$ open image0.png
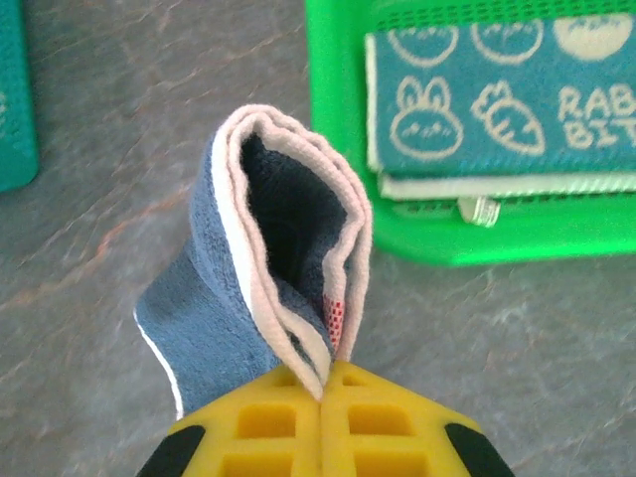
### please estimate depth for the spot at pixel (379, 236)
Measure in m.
Roughly 0.20 m

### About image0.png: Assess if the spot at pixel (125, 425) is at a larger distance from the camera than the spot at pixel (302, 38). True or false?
False

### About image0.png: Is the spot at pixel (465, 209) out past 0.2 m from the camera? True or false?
True

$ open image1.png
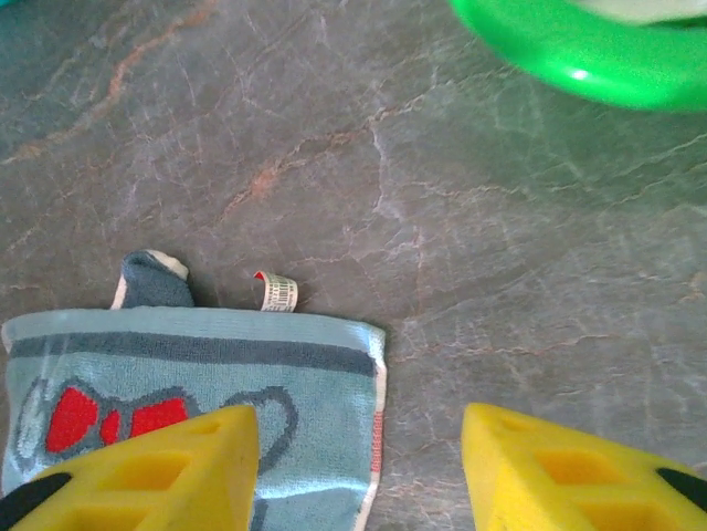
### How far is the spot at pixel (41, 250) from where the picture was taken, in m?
Roughly 0.26 m

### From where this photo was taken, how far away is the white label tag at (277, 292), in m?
Roughly 0.20 m

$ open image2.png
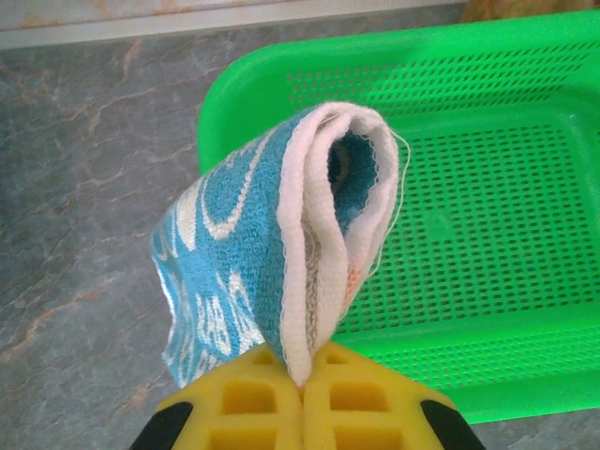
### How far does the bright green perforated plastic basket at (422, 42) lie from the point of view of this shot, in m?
Roughly 0.26 m

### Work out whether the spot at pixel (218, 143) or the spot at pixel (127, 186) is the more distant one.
The spot at pixel (127, 186)

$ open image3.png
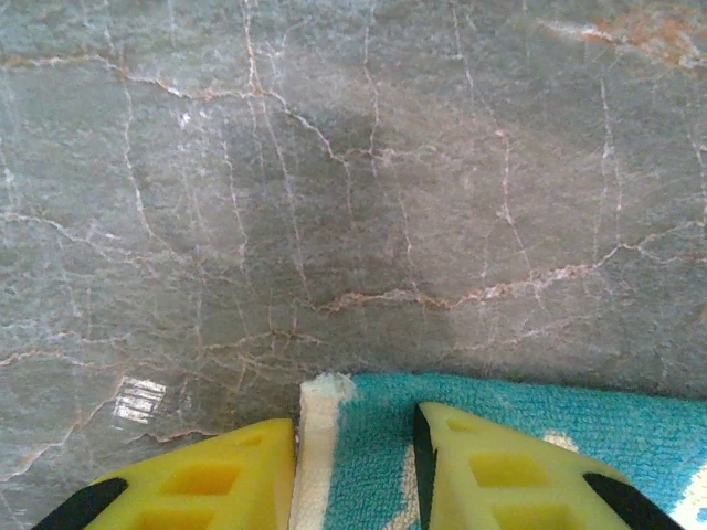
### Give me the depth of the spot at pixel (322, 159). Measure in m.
Roughly 0.08 m

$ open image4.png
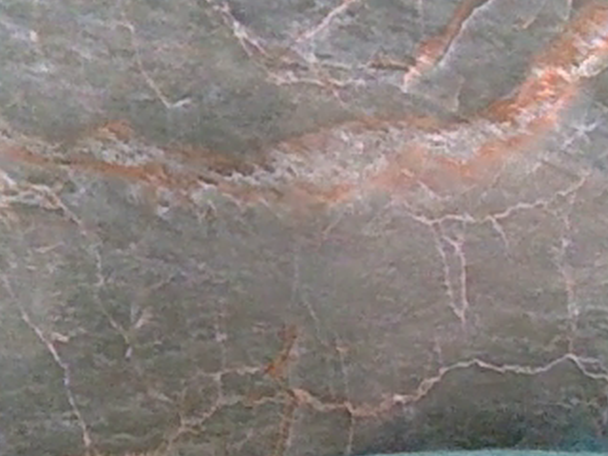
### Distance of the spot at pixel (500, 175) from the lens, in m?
Roughly 0.10 m

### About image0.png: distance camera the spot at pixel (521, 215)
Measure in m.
Roughly 0.27 m

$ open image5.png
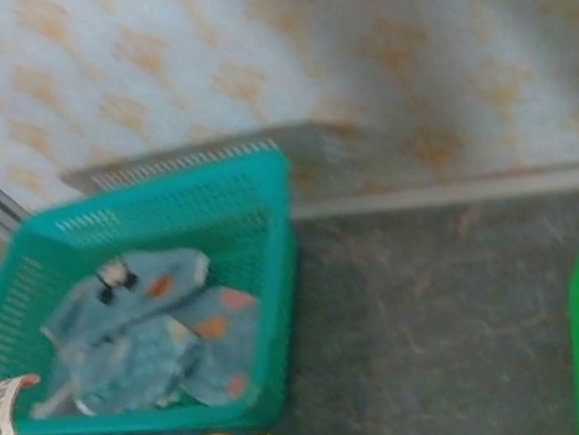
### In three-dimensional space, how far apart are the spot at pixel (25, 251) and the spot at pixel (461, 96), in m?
Roughly 0.49 m

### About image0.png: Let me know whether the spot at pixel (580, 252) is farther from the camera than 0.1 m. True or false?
True

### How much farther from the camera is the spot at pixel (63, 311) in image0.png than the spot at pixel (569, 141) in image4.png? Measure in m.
0.20 m

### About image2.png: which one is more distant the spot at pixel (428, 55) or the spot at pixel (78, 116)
The spot at pixel (78, 116)

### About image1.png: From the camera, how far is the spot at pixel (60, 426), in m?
Roughly 0.20 m

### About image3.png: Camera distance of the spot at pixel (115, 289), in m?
Roughly 0.09 m

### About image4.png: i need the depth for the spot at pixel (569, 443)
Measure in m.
Roughly 0.10 m

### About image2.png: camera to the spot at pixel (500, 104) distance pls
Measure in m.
Roughly 0.34 m

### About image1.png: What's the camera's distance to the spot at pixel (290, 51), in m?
Roughly 0.21 m

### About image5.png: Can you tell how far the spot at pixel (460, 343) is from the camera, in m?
Roughly 0.52 m

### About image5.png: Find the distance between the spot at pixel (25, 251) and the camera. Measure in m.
Roughly 0.70 m

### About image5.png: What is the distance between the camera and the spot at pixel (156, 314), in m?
Roughly 0.64 m

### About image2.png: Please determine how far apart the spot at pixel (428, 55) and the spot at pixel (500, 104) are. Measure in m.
Roughly 0.11 m

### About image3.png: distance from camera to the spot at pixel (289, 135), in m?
Roughly 0.08 m

